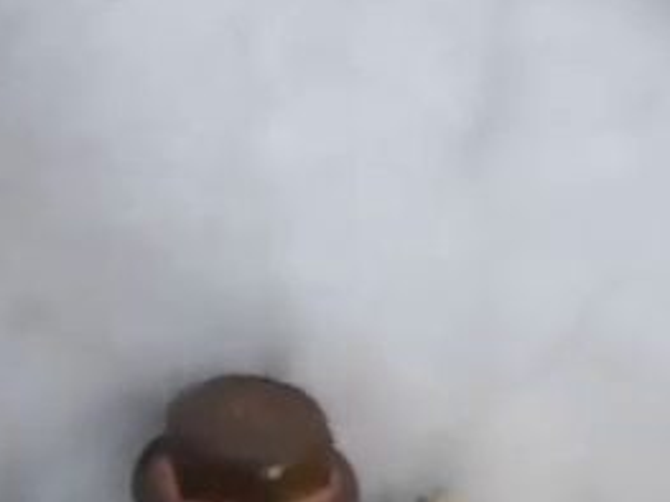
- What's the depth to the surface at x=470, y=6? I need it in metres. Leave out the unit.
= 0.105
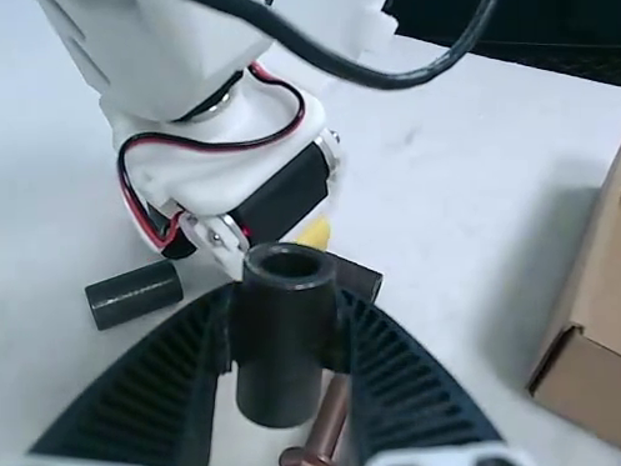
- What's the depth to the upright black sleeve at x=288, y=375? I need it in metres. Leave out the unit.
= 0.112
